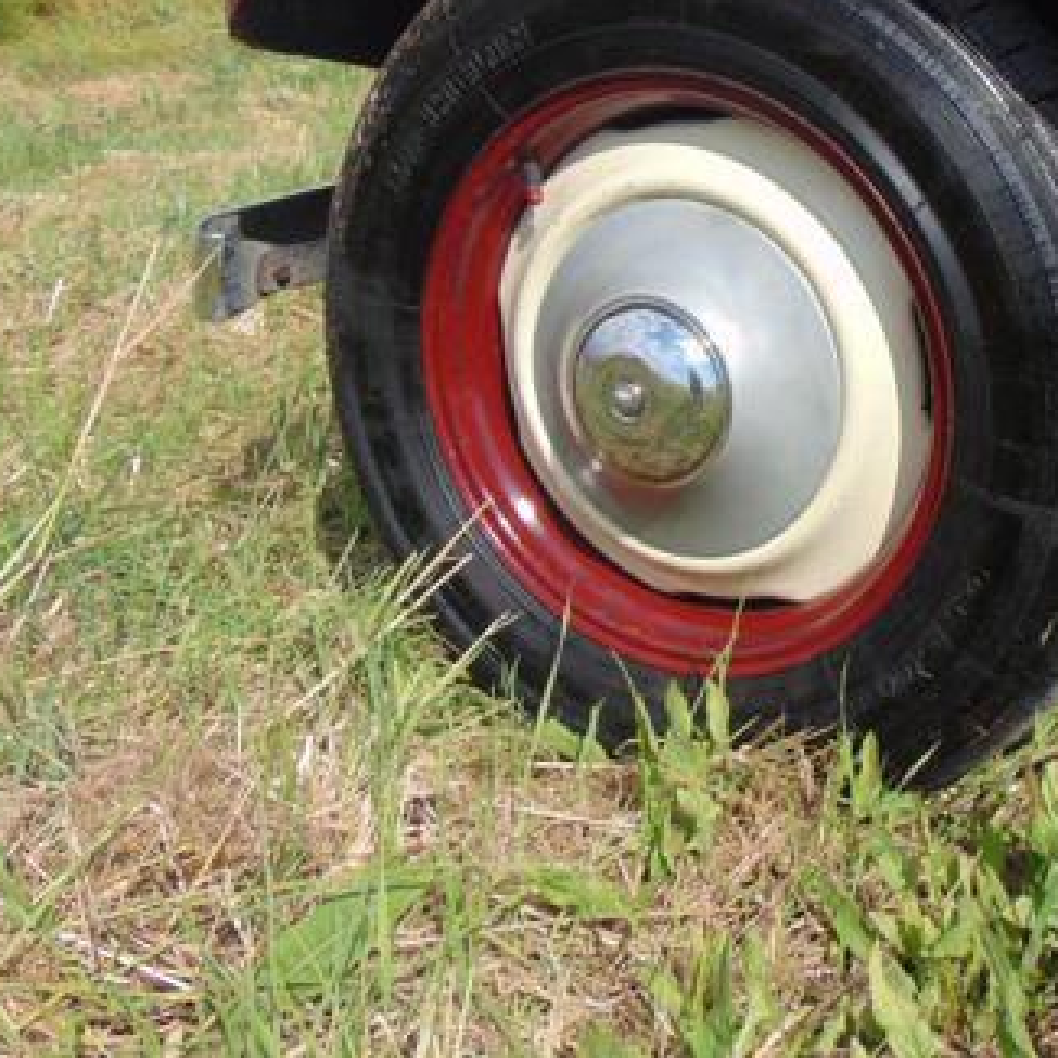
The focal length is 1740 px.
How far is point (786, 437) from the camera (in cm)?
119.6
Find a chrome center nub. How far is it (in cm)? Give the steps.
Position in the image: (649, 392)
Edge pixels: (623, 304), (675, 483)
Span in pixels = √((675 - 623)² + (483 - 304)²) = 186 px
Actual span ≈ 12.9 cm
Depth = focal length × actual span / span in pixels = 1740 × 12.9 / 186 = 120.7 cm
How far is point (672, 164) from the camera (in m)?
1.233
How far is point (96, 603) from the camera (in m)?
1.380
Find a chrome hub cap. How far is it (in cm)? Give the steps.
Position in the image: (717, 362)
Edge pixels: (616, 131), (821, 597)
Span in pixels = √((821 - 616)² + (597 - 131)²) = 509 px
Actual span ≈ 35.3 cm
Depth = focal length × actual span / span in pixels = 1740 × 35.3 / 509 = 120.7 cm
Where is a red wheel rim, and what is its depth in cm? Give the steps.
Position in the image: (502, 450)
Edge pixels: (509, 125), (750, 672)
Span in pixels = √((750 - 509)² + (672 - 125)²) = 598 px
Actual span ≈ 45.2 cm
Depth = focal length × actual span / span in pixels = 1740 × 45.2 / 598 = 131.5 cm
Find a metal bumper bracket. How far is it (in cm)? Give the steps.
Position in the image: (262, 252)
Edge pixels: (193, 297), (333, 193)
Span in pixels = √((333 - 193)² + (297 - 193)²) = 174 px
Actual span ≈ 14.4 cm
Depth = focal length × actual span / span in pixels = 1740 × 14.4 / 174 = 144.0 cm
